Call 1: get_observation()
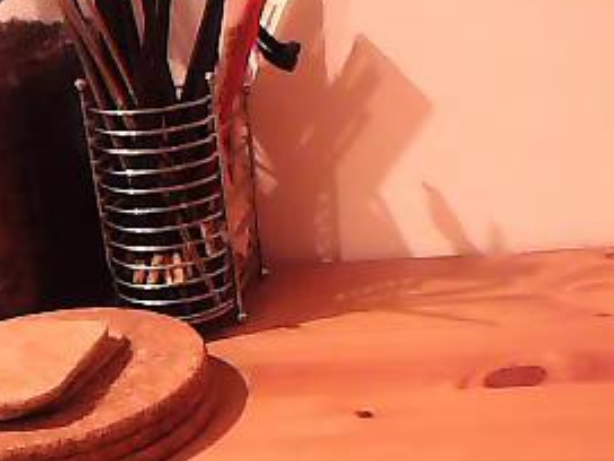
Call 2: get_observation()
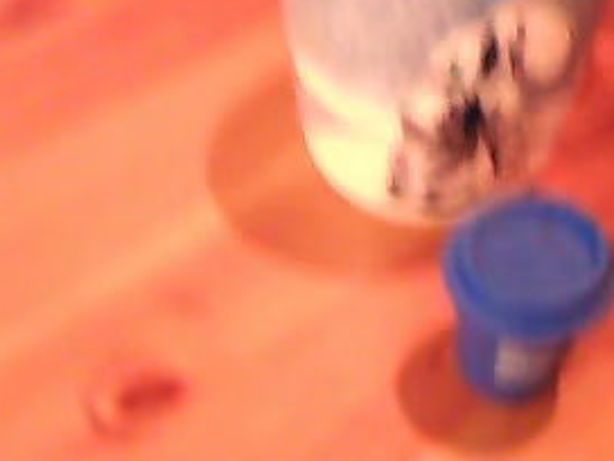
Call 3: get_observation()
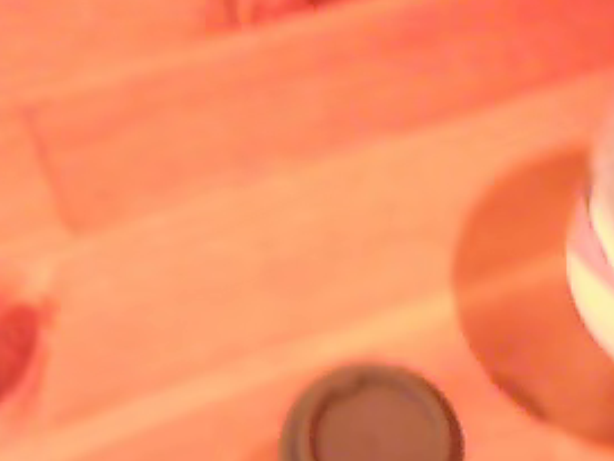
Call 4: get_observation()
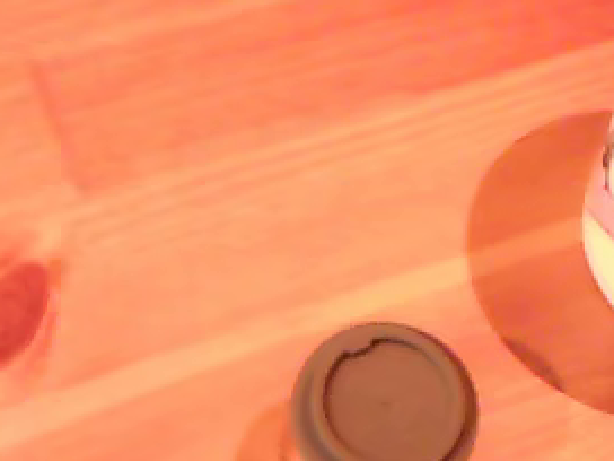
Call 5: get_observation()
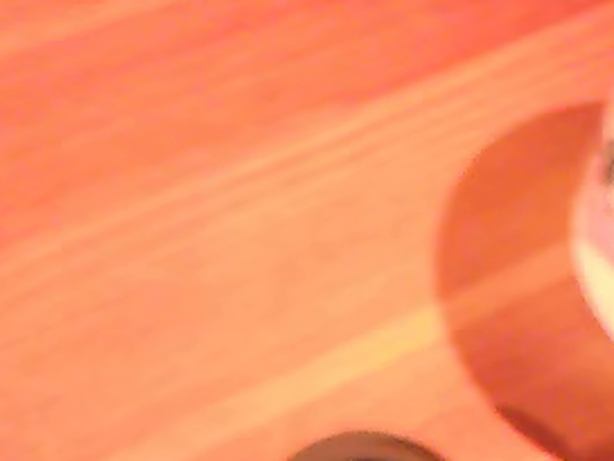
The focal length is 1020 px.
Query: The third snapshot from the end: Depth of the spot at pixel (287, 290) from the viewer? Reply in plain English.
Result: Relative to the camera, the spot at pixel (287, 290) sits at a depth of 25.2 centimetres.
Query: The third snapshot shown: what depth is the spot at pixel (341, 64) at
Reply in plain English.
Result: From the lens, the spot at pixel (341, 64) is about 28.6 centimetres away.
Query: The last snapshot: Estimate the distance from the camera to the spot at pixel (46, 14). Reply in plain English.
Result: Seen from the camera, the spot at pixel (46, 14) lies at a depth of 22.3 centimetres.
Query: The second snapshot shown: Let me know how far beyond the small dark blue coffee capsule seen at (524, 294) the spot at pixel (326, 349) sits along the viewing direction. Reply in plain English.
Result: The offset in depth of the spot at pixel (326, 349) relative to the small dark blue coffee capsule seen at (524, 294) is 4.1 centimetres.
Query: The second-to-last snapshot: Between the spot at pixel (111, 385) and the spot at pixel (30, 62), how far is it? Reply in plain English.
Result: From the spot at pixel (30, 62) to the spot at pixel (111, 385) it is 9.2 centimetres.
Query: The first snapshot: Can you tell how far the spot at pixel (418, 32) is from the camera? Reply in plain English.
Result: From where the picture was taken, the spot at pixel (418, 32) is about 70.0 centimetres away.
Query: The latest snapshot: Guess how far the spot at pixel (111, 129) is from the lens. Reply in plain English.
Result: The camera is separated from the spot at pixel (111, 129) by 21.2 centimetres.
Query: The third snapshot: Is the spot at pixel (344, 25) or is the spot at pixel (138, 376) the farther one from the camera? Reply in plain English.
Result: As for the spot at pixel (344, 25) and the spot at pixel (138, 376), the farther away is the spot at pixel (344, 25).
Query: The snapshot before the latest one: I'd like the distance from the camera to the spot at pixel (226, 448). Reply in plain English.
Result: The spot at pixel (226, 448) is at a depth of 22.6 centimetres.
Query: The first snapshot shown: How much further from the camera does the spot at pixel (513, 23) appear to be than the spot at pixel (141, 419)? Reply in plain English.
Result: The spot at pixel (513, 23) is farther from the camera than the spot at pixel (141, 419) by 22.7 centimetres.
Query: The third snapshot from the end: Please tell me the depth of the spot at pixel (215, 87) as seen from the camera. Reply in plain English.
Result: The camera's distance to the spot at pixel (215, 87) comes out to 28.1 centimetres.
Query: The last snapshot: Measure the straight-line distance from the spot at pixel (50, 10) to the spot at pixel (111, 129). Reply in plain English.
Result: The 3D distance between the spot at pixel (50, 10) and the spot at pixel (111, 129) comes to 3.2 centimetres.
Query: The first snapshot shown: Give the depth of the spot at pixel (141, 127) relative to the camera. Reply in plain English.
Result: Seen from the camera, the spot at pixel (141, 127) lies at a depth of 55.9 centimetres.
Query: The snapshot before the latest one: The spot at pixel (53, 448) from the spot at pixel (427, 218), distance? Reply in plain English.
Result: The direct distance between the spot at pixel (53, 448) and the spot at pixel (427, 218) works out to 10.5 centimetres.
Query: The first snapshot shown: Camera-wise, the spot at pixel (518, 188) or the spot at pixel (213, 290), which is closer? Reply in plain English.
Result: Comparing how far the spot at pixel (518, 188) and the spot at pixel (213, 290) are from the camera, the nearer is the spot at pixel (213, 290).
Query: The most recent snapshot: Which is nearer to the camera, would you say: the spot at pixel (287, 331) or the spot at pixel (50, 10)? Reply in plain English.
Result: Between the spot at pixel (287, 331) and the spot at pixel (50, 10), the one that comes first in depth is the spot at pixel (287, 331).
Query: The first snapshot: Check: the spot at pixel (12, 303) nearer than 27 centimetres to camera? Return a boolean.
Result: False
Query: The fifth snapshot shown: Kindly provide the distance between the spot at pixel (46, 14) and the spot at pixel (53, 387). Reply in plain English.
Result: The distance separating the spot at pixel (46, 14) and the spot at pixel (53, 387) is roughly 8.3 centimetres.
